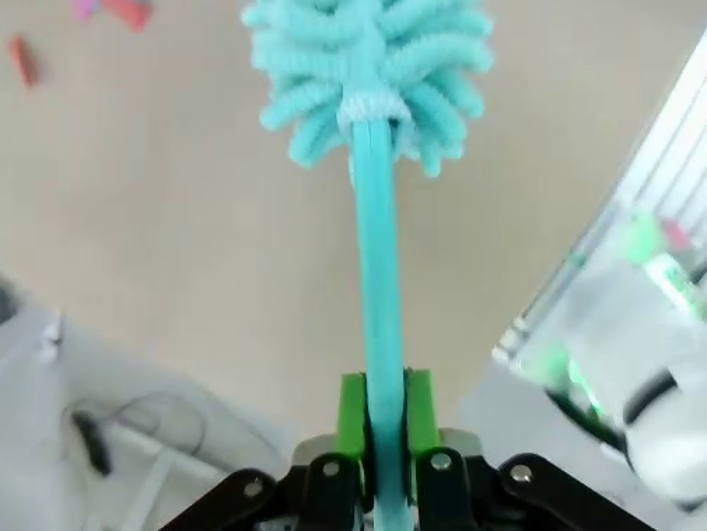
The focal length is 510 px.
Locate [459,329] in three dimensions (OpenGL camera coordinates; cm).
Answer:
(8.6, -5.2, -40.3)

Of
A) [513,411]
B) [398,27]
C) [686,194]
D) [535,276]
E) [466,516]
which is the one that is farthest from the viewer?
[513,411]

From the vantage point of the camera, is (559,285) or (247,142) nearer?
(247,142)

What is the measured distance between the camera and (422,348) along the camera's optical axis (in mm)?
415

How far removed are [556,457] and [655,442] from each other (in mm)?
1431

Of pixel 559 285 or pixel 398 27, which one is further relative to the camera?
pixel 559 285

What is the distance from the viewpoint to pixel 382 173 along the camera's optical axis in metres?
0.124

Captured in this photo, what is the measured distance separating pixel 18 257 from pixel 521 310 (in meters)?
0.456

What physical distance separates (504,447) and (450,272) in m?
1.403

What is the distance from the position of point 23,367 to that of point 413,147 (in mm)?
2129

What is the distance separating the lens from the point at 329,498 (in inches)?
3.74

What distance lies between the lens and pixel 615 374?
41.7 cm

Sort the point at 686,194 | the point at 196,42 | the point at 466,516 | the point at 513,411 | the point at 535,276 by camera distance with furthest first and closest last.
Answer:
1. the point at 513,411
2. the point at 686,194
3. the point at 535,276
4. the point at 196,42
5. the point at 466,516

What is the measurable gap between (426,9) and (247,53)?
0.237 m

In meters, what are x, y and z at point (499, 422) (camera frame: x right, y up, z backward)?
(0.464, -0.502, -1.528)

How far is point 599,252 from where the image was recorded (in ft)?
1.629

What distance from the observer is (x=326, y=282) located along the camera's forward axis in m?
0.394

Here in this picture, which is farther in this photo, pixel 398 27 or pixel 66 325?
pixel 66 325

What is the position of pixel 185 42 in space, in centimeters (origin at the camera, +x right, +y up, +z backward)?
(-11.7, 15.5, -31.8)

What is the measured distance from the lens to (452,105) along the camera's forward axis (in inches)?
5.29

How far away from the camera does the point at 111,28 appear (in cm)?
31.5

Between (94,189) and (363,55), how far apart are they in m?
0.337

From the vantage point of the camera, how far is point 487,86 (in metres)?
0.316
